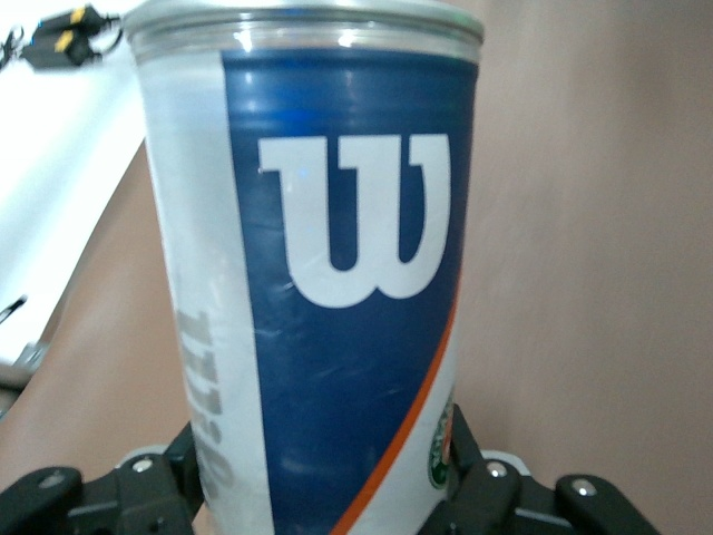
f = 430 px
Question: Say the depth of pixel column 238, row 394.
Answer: approx. 0.089m

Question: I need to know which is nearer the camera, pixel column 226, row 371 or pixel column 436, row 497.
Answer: pixel column 226, row 371

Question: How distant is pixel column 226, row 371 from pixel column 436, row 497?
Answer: approx. 0.064m

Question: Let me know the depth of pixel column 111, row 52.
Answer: approx. 0.640m

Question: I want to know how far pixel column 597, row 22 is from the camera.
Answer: approx. 0.389m

